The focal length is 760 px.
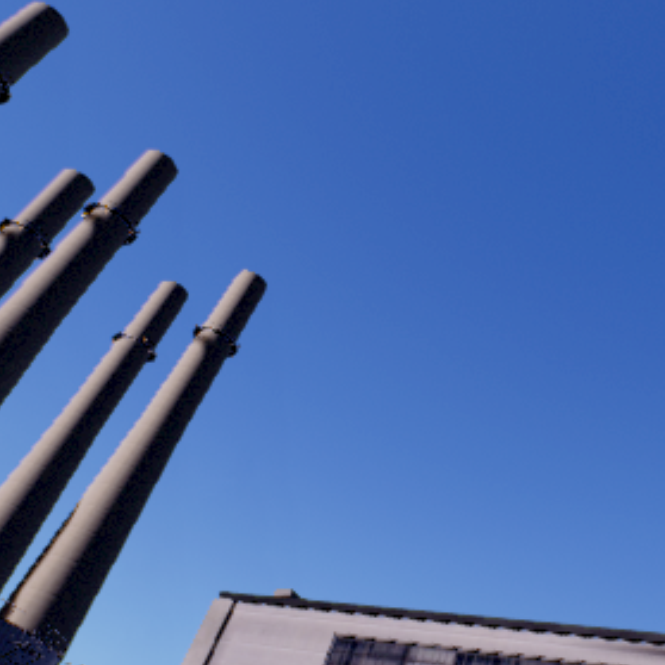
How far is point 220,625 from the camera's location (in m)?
21.5

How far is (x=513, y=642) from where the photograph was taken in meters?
16.8

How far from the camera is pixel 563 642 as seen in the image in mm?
16165

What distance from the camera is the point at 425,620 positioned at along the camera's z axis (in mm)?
18437
